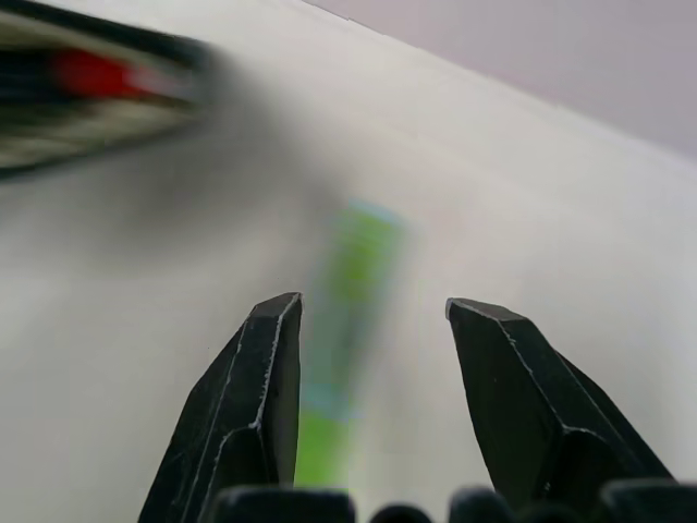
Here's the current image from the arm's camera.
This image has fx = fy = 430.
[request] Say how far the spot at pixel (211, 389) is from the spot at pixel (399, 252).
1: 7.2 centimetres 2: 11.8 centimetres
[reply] 2
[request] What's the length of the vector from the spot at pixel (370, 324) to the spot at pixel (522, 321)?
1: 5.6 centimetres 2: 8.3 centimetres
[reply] 2
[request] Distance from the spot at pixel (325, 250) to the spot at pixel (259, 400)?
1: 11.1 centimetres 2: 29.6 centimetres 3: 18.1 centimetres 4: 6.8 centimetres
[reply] 1
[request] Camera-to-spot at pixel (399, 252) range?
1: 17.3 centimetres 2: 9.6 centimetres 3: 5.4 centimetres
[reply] 1
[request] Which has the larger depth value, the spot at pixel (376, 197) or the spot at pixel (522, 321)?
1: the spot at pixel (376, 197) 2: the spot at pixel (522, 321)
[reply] 1
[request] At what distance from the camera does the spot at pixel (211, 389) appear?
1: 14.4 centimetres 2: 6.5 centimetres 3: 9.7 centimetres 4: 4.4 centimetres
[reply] 2
